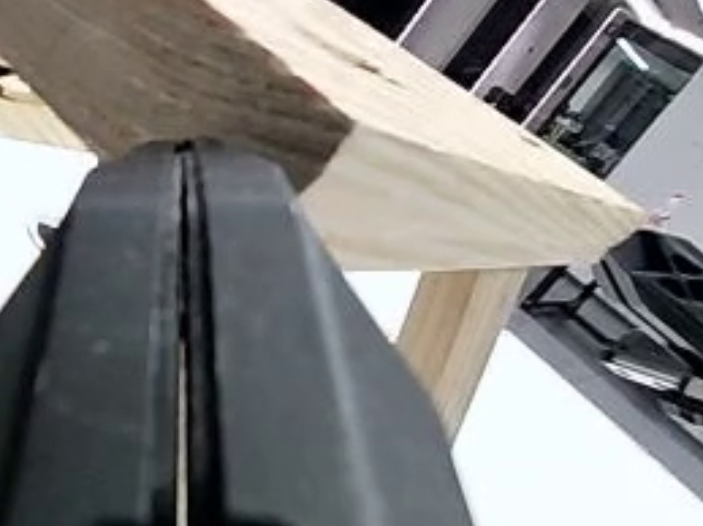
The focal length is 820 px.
How far from the camera would you say point column 693, row 334 is, in cm? Digits only.
32

What is the depth value of point column 223, row 96, in cm? Digits only.
10

Is point column 403, row 183 out past 6.7 cm from the camera? Write 1 for yes and 0 for no.
1

How far is point column 671, row 299 from me, looking through this camera, in cm? Digits only.
31

the depth at point column 134, row 14, in cm? Digits only.
10

At what distance from the camera does point column 663, row 324 appear, in cm? Digits only.
32

What is the depth value of point column 88, row 69, in cm? Digits only.
11

I'd like to know the distance between point column 663, row 324 and point column 671, row 299. Use cm. Digits only.
1

